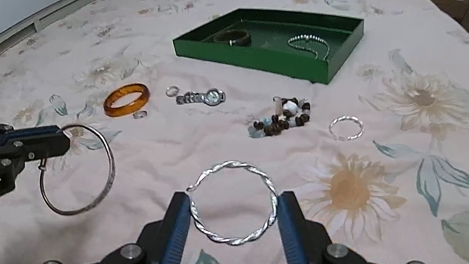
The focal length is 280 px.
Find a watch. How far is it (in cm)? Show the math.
Location: (211, 97)
Edge pixels: (177, 103), (225, 95)
Apparent size = √((225 - 177)² + (103 - 95)²) = 49 px
Real size ≈ 6.6 cm
Depth = focal length × real size / apparent size = 280 × 6.6 / 49 = 37.7 cm
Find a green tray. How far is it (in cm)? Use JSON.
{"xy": [272, 28], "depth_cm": 55.7}
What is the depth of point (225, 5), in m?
0.767
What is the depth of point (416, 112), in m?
0.273
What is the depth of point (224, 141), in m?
0.296
